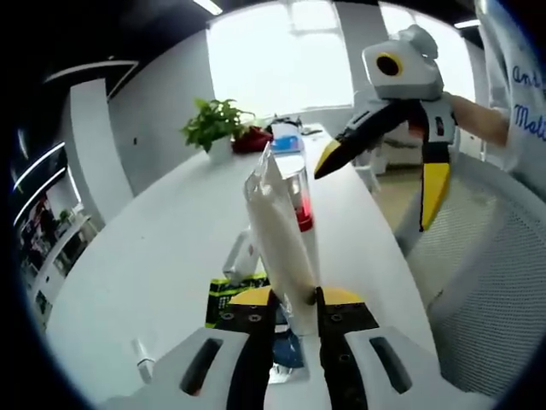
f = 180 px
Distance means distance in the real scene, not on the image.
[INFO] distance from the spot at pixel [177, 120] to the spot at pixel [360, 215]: 2.58 m
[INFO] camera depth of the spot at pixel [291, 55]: 1.57 m
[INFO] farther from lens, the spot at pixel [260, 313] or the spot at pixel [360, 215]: the spot at pixel [360, 215]
